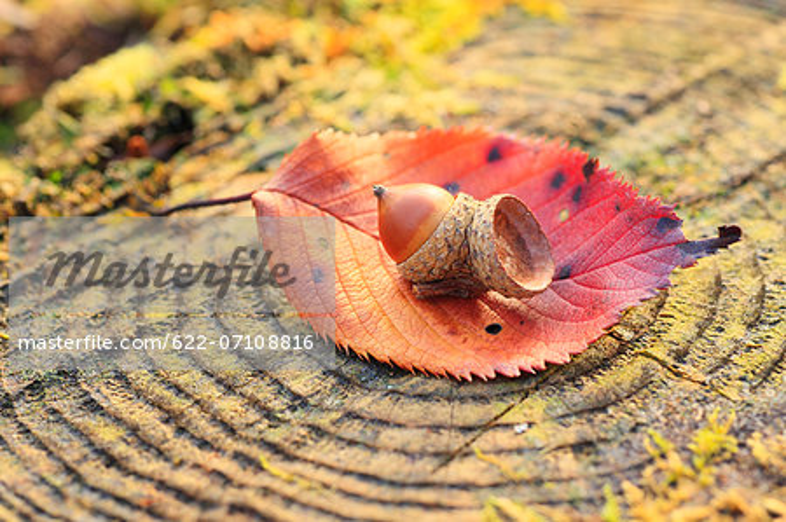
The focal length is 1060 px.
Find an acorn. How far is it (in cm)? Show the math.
Position in the image: (463, 241)
Edge pixels: (379, 219), (552, 267)
Apparent span = √((552 − 379)² + (267 − 219)²) = 180 px
Actual span ≈ 2.7 cm
Distance = focal length × actual span ÷ apparent span = 1060 × 2.7 ÷ 180 = 15.9 cm
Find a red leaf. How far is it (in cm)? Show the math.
Position in the image: (488, 325)
Edge pixels: (257, 213), (732, 241)
Apparent span = √((732 − 257)² + (241 − 213)²) = 476 px
Actual span ≈ 7.4 cm
Distance = focal length × actual span ÷ apparent span = 1060 × 7.4 ÷ 476 = 16.5 cm
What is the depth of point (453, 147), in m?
0.180
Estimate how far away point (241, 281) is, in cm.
17.7
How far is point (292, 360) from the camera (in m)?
0.161
